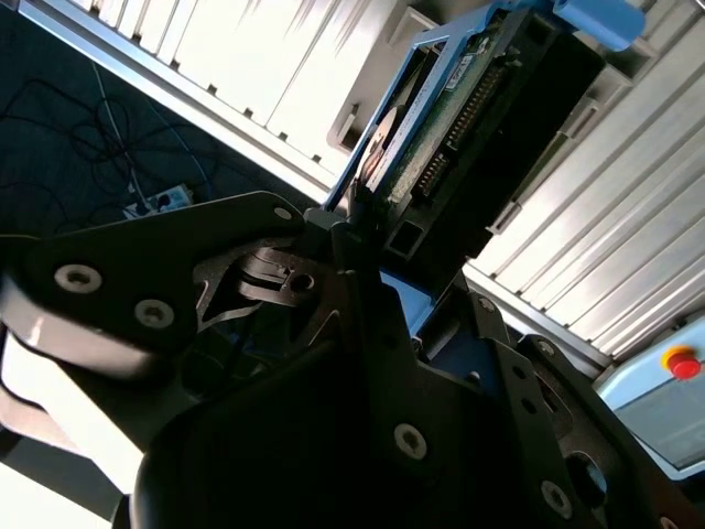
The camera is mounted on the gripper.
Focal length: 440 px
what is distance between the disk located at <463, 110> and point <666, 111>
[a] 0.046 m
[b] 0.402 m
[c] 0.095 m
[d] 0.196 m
[b]
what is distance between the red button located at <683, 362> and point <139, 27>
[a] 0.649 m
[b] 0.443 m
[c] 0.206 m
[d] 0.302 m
[a]
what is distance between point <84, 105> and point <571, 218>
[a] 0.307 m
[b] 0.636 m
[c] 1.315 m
[c]
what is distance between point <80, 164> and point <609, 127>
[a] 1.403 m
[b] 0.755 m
[a]
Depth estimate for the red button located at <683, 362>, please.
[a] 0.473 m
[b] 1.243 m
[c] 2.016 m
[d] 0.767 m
[a]
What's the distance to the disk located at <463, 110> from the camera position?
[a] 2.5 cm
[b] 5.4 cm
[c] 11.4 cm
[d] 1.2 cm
[c]
